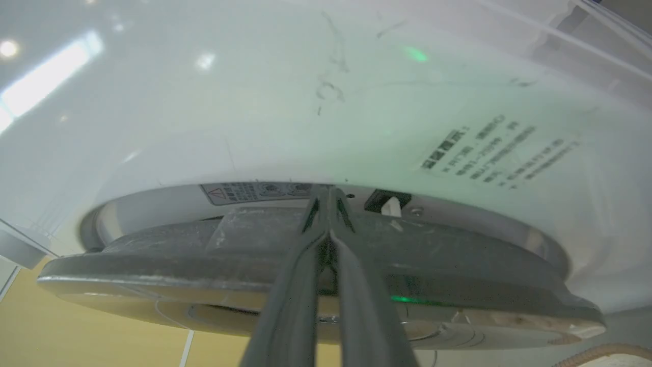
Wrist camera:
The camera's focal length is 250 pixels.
**depth from camera for the spot at (481, 95)
Roughly is fine. Write numbers in words.**
seven centimetres

**The spot at (587, 175) is how far from the camera? Roughly is fine. Write numbers in words.**
ten centimetres

**How far from the camera would you say the spot at (152, 45) is? Roughly is fine. Write numbers in words.**
six centimetres

**How far into the scene is the spot at (196, 25), counting from the camera? Roughly is fine. Write numbers in words.**
six centimetres

**I need the actual distance from the spot at (481, 95) to the spot at (152, 45), not the on-screen one. Roughly is fine. Write numbers in words.**
nine centimetres

**is the spot at (318, 137) nearer to camera compared to the spot at (144, 55)
True or false?**
false

